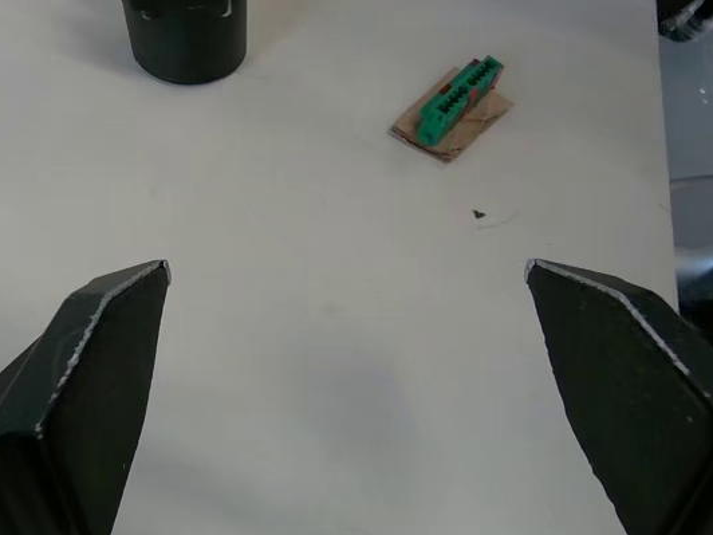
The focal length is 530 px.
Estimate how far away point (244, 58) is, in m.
0.226
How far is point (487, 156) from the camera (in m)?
0.210
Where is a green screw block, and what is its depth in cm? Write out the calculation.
Position in the image: (471, 86)
Edges: (445, 87), (468, 111)
Apparent size = √((468 - 445)² + (111 - 87)²) = 33 px
Real size ≈ 1.4 cm
Distance = focal length × real size / apparent size = 530 × 1.4 / 33 = 22.5 cm
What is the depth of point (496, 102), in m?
0.226
